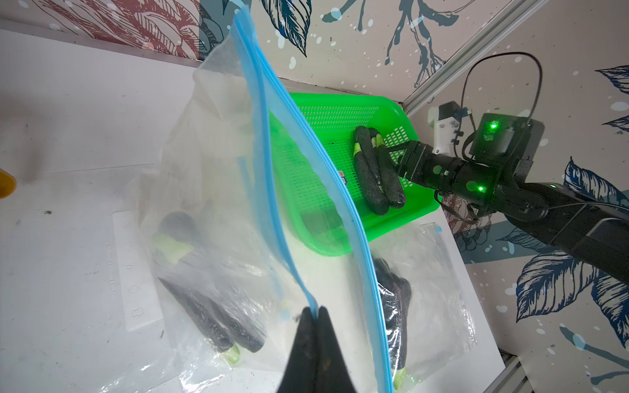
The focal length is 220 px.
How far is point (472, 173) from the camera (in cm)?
33.4
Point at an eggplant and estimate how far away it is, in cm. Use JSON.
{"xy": [391, 186], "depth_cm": 49.3}
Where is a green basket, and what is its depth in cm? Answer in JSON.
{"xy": [335, 113], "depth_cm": 46.4}
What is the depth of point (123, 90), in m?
0.353
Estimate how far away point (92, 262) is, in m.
0.266
